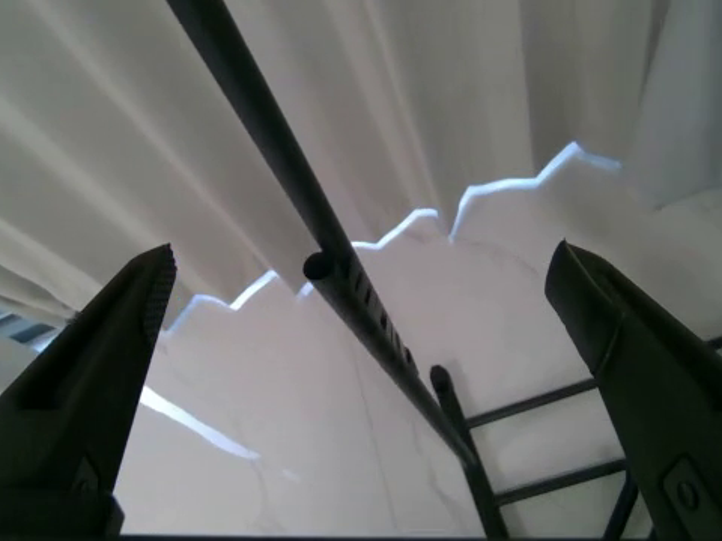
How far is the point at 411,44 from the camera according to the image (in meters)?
0.879

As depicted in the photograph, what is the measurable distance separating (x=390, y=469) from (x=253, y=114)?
89.2 centimetres

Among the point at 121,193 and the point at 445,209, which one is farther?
the point at 445,209

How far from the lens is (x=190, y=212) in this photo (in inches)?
41.86

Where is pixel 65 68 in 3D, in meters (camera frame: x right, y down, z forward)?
(-0.486, -0.334, 0.762)

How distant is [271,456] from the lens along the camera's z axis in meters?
1.074

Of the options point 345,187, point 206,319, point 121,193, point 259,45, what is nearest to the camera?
point 259,45

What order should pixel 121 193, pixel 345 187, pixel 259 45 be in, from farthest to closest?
pixel 345 187 → pixel 121 193 → pixel 259 45

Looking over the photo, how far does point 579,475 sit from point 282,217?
0.802 metres

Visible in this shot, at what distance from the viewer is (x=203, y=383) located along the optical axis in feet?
3.993

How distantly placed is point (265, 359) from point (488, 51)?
834 millimetres

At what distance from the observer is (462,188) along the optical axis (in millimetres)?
1206

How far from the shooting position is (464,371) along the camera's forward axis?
1.050 m

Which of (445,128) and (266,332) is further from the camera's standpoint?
(266,332)

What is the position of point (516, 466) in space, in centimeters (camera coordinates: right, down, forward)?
(28.6, 36.5, 92.7)

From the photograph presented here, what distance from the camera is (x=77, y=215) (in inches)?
39.34

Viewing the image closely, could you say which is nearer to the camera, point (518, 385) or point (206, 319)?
point (518, 385)

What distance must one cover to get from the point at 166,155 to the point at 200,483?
732mm

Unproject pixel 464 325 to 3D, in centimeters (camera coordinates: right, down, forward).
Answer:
(22.5, 12.2, 110.4)

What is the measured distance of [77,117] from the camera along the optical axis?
826mm

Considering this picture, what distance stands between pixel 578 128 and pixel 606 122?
5.7 centimetres

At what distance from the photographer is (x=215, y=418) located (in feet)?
3.800

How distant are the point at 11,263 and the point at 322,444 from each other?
85.5 centimetres
